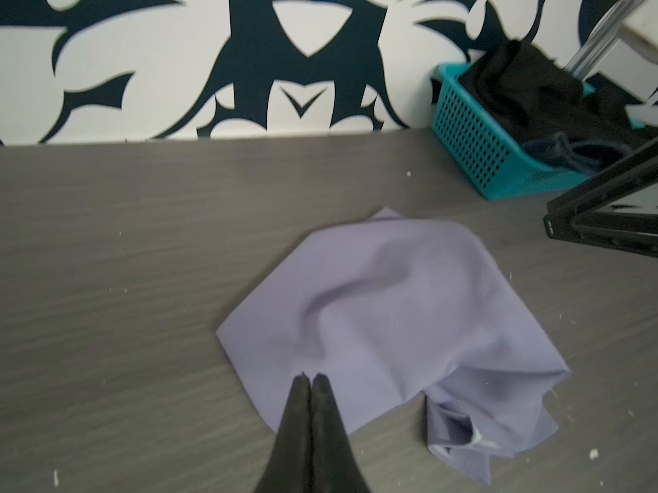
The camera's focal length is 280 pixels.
the cloth at [390, 307] left/right of gripper = right
forward reach from the jaw tips to the cloth at [390, 307] (centimeters) = 18.3
